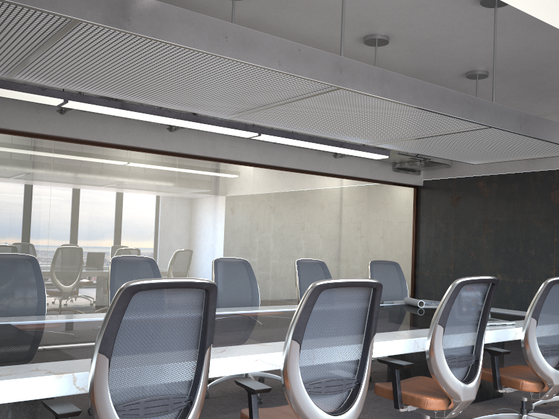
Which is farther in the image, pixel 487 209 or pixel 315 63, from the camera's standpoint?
pixel 487 209

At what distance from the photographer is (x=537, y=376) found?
404 cm

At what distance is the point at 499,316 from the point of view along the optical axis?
5127 millimetres

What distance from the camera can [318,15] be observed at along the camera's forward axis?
536 cm

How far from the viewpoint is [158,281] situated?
7.05 ft

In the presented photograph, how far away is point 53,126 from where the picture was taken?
22.5ft

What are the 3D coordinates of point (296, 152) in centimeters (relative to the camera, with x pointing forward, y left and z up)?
(889, -25, 85)

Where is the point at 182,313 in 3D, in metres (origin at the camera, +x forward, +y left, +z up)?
(2.36, 0.38, -0.41)

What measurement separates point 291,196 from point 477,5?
4.54 m

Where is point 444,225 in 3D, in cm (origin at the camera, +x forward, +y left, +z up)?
(1012, -282, -28)

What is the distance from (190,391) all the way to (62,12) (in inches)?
69.4

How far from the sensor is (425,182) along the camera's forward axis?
1052cm

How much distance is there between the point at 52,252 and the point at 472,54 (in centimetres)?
511

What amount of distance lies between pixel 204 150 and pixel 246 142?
0.69m

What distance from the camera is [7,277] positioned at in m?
4.37

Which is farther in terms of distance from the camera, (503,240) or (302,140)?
(503,240)

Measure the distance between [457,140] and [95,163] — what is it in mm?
4235

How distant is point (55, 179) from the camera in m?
6.98

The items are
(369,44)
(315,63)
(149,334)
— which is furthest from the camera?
(369,44)

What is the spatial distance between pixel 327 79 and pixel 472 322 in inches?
67.6

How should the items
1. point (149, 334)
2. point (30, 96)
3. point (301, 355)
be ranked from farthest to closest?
point (30, 96)
point (301, 355)
point (149, 334)

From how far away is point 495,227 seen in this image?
30.6ft

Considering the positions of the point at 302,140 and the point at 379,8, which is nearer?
the point at 379,8
